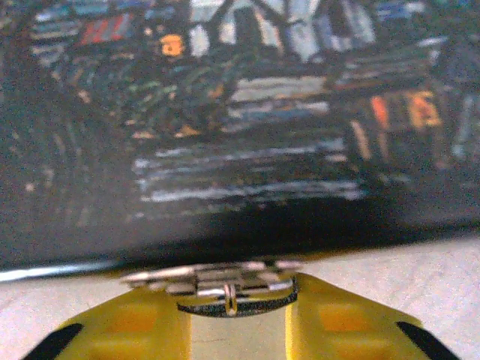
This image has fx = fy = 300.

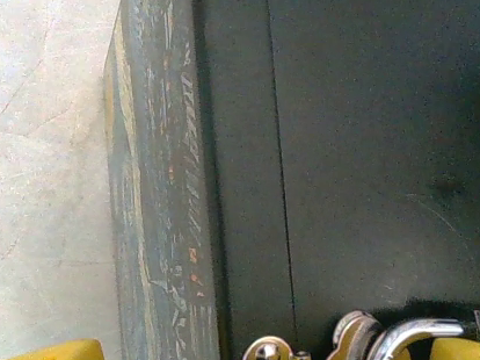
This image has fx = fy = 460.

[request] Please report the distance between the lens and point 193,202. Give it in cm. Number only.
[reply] 9.3
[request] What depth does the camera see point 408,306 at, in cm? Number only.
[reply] 9.7
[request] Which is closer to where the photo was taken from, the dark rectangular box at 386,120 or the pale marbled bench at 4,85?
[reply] dark rectangular box
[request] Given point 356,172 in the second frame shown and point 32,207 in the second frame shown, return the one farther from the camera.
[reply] point 32,207 in the second frame shown
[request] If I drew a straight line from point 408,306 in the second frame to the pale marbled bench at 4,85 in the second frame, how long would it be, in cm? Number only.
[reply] 22.7
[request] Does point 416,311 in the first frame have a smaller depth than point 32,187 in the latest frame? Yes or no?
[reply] Yes
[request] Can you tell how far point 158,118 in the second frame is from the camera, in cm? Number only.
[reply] 12.1
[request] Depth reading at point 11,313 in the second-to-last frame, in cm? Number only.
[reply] 11.1
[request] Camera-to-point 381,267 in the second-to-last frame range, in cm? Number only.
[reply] 10.8
